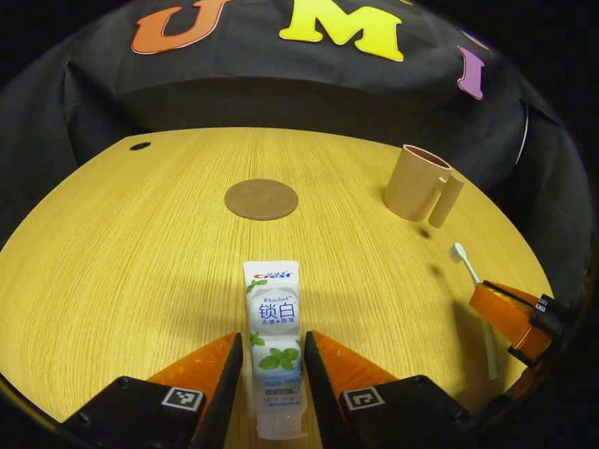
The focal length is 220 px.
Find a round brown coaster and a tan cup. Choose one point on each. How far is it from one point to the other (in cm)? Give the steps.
Round brown coaster: pixel (261, 199), depth ≈ 26.0 cm
Tan cup: pixel (415, 183), depth ≈ 21.5 cm
Offset across the image ≈ 18.6 cm
Depth offset = 26.0 - 21.5 = 4.5 cm
Distance = √(offset across the image² + depth offset²) = √(18.6² + 4.5²) = 19.1 cm
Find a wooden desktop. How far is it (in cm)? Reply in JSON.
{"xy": [127, 250], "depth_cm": 18.6}
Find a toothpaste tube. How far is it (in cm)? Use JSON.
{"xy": [273, 340], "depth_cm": 12.6}
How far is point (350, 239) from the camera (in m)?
0.22
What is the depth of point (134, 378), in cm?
6.4
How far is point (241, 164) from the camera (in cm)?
33.6
